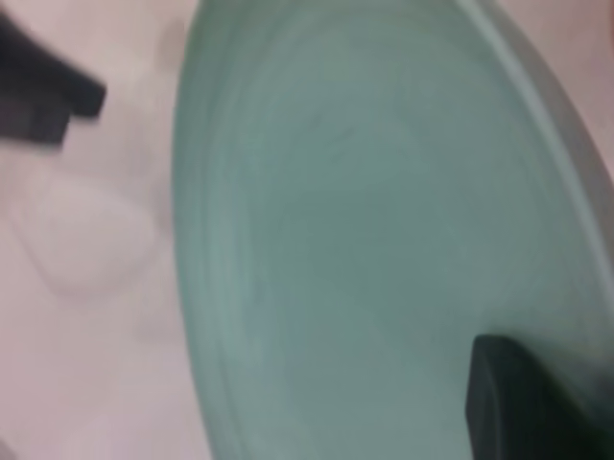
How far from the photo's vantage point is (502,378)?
0.105 meters

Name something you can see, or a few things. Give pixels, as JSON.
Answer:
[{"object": "green plate", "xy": [365, 240]}]

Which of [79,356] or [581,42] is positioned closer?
[581,42]

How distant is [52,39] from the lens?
0.504m

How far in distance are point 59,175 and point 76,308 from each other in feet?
0.367

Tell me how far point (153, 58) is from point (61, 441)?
0.888ft

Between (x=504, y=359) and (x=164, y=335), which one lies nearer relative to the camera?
(x=504, y=359)

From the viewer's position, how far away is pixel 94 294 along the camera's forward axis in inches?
15.55

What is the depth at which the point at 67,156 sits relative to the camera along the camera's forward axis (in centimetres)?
45.1

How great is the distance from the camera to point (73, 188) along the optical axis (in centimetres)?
43.7

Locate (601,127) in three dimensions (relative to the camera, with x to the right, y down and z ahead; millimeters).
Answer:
(140, -50, 275)

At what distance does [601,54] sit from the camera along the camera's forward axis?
0.283 m

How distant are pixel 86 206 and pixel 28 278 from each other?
0.226 feet

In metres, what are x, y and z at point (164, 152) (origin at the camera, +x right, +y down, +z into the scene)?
(-0.094, -0.057, 0.403)

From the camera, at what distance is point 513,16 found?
1.014 ft

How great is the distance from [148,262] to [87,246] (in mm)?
58

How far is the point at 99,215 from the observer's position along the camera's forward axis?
0.416m

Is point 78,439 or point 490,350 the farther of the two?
point 78,439
